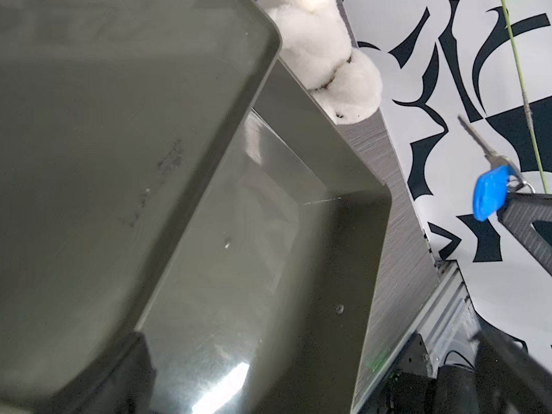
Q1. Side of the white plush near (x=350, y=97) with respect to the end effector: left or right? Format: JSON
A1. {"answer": "right"}

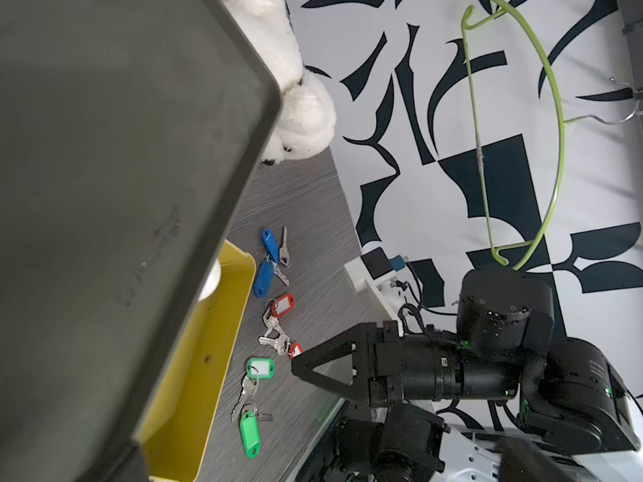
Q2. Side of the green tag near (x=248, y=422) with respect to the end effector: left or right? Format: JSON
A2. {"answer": "left"}

